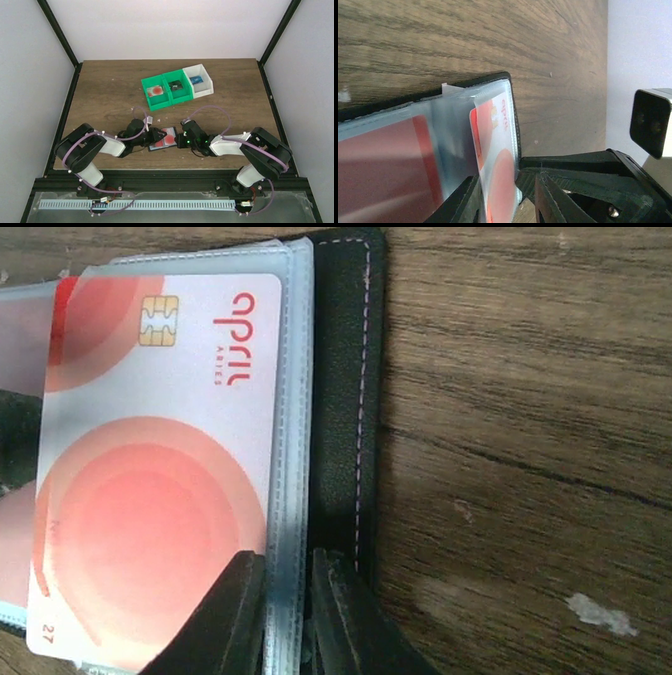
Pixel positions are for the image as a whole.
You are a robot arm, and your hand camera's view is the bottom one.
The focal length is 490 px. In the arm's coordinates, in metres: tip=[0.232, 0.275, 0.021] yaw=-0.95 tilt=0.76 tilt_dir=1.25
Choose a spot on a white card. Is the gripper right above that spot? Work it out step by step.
White card: pixel (164, 456)
Where the gripper would land: (288, 582)
Gap right in the picture ~ -0.025 m
Gap up in the picture ~ 0.025 m
Picture right, in the arm's axes = (cos(yaw), sin(yaw)) = (cos(-0.95), sin(-0.95)) = (0.582, -0.813)
Picture up, in the arm's axes = (-sin(yaw), cos(yaw)) = (0.813, 0.582)
Move = gap right * picture right + gap up * picture up = -0.025 * (0.582, -0.813) + 0.025 * (0.813, 0.582) = (0.006, 0.035) m
Target = tip + move = (0.232, 0.275) + (0.006, 0.035) = (0.238, 0.310) m
Distance to move = sqrt(0.006**2 + 0.035**2) = 0.036 m
Lined up (within 0.02 m)? 0.036 >= 0.02, so no
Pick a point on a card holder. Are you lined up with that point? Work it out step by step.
Card holder: pixel (340, 355)
Where the gripper would land: (288, 582)
Gap right in the picture ~ 0.010 m
Gap up in the picture ~ 0.045 m
Picture right, in the arm's axes = (cos(yaw), sin(yaw)) = (cos(-0.95), sin(-0.95)) = (0.582, -0.813)
Picture up, in the arm's axes = (-sin(yaw), cos(yaw)) = (0.813, 0.582)
Move = gap right * picture right + gap up * picture up = 0.010 * (0.582, -0.813) + 0.045 * (0.813, 0.582) = (0.042, 0.018) m
Target = tip + move = (0.232, 0.275) + (0.042, 0.018) = (0.274, 0.293) m
Distance to move = sqrt(0.042**2 + 0.018**2) = 0.046 m
Lined up (within 0.02 m)? 0.046 >= 0.02, so no
